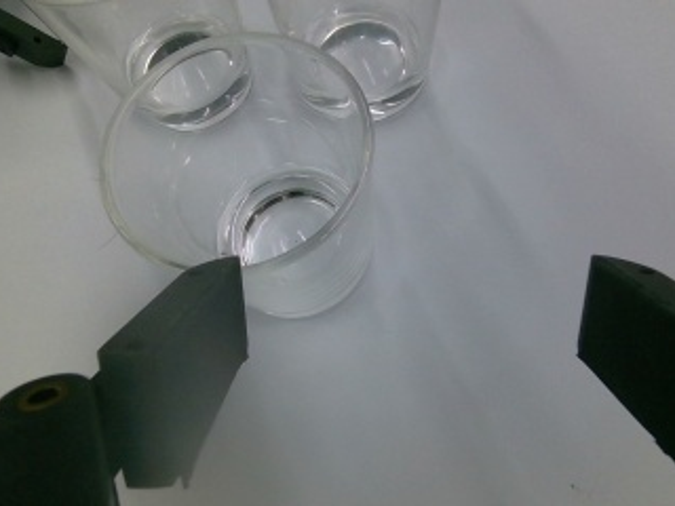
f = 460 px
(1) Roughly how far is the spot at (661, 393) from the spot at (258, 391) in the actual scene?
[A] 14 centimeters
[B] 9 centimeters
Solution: A
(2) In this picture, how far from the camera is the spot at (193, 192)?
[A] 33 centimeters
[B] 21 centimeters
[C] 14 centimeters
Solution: B
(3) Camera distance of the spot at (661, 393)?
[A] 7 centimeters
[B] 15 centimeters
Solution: A
